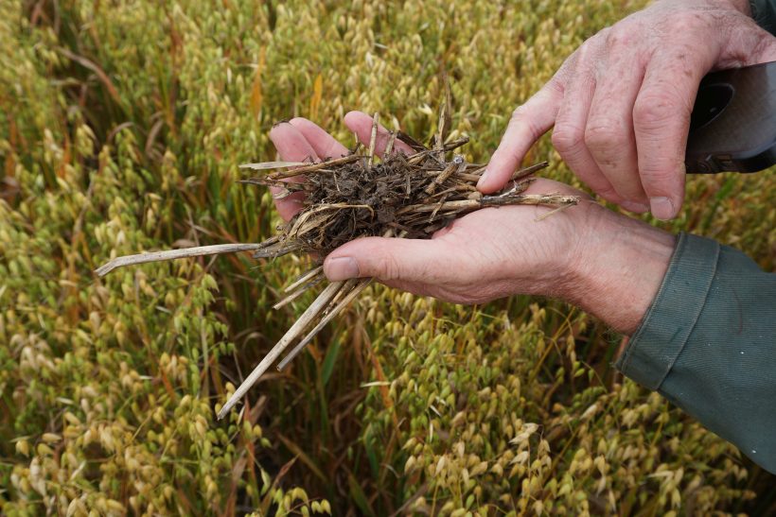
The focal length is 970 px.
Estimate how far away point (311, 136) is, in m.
0.572
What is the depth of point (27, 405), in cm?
54.2
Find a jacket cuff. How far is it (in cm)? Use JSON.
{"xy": [671, 312], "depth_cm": 48.4}
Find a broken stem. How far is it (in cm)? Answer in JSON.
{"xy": [174, 254], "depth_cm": 49.0}
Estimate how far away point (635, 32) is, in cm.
49.1
